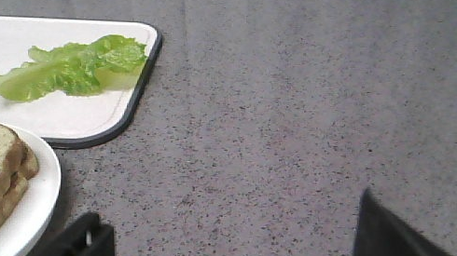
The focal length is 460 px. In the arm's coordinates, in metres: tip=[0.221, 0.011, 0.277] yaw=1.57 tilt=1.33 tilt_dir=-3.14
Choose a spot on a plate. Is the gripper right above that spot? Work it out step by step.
Plate: pixel (13, 241)
Going straight down, the gripper lands: below the picture
Offset right in the picture: about -0.150 m
Offset up in the picture: about 0.133 m
Picture right, in the arm's axes = (cos(yaw), sin(yaw)) = (cos(1.57), sin(1.57)) = (0.001, 1.000)
Picture up, in the arm's axes = (-sin(yaw), cos(yaw)) = (-1.000, 0.001)
Move = offset right * picture right + offset up * picture up = -0.150 * (0.001, 1.000) + 0.133 * (-1.000, 0.001) = (-0.133, -0.150) m
New position = tip + move = (0.221, 0.011) + (-0.133, -0.150) = (0.088, -0.139) m
Distance to move = sqrt((-0.133)^2 + (-0.150)^2) = 0.200 m
Lined up (within 0.02 m)? 0.200 >= 0.02, so no
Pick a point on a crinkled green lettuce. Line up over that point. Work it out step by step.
Crinkled green lettuce: pixel (75, 69)
Going straight down, the gripper lands: below the picture
Offset right in the picture: about -0.158 m
Offset up in the picture: about 0.336 m
Picture right, in the arm's axes = (cos(yaw), sin(yaw)) = (cos(1.57), sin(1.57)) = (0.001, 1.000)
Picture up, in the arm's axes = (-sin(yaw), cos(yaw)) = (-1.000, 0.001)
Move = offset right * picture right + offset up * picture up = -0.158 * (0.001, 1.000) + 0.336 * (-1.000, 0.001) = (-0.336, -0.158) m
New position = tip + move = (0.221, 0.011) + (-0.336, -0.158) = (-0.115, -0.147) m
Distance to move = sqrt((-0.336)^2 + (-0.158)^2) = 0.371 m
Lined up to begin with (within 0.02 m)? 0.371 >= 0.02, so no
